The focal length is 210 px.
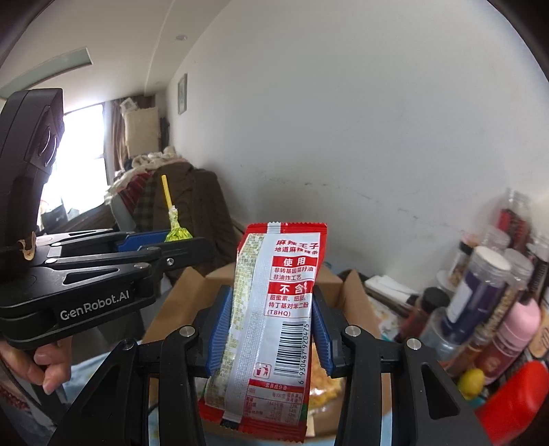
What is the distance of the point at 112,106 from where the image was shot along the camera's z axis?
2.02m

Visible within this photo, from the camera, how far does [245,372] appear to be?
8.7cm

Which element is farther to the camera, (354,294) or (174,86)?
(174,86)

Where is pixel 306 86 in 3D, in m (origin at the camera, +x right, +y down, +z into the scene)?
(0.104, -0.431, 0.503)

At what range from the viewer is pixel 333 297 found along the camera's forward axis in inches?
13.17

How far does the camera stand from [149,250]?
9.9cm

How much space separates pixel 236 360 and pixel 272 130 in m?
0.73

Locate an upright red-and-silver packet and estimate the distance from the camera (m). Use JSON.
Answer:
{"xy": [270, 315], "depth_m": 0.106}

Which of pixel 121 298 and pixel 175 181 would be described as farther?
pixel 175 181

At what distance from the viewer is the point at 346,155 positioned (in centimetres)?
47.9

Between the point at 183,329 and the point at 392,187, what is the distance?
466 millimetres

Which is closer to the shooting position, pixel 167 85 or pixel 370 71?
pixel 370 71

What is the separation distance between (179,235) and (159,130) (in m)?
2.90

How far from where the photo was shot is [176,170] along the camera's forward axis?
73.0 centimetres

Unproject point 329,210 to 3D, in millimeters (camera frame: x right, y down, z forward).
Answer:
(164, -67, 577)

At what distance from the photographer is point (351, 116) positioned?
429 mm

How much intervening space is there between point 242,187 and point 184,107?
3.900 feet

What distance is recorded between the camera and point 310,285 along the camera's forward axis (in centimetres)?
10.8
